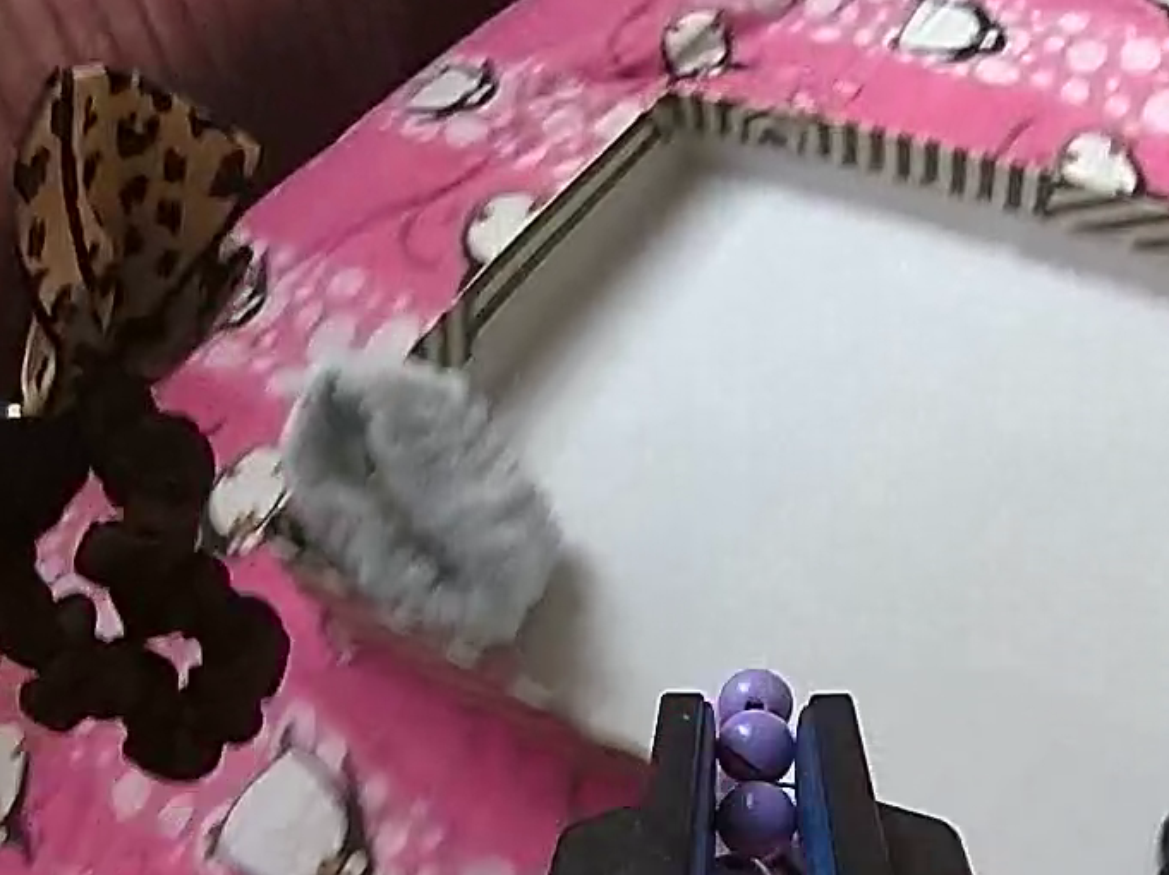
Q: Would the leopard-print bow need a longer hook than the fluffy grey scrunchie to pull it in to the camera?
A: no
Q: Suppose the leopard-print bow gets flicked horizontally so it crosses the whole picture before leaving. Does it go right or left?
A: right
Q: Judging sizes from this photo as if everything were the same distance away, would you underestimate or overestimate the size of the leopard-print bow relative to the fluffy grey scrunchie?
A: overestimate
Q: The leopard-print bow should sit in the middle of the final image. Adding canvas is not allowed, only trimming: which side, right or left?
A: right
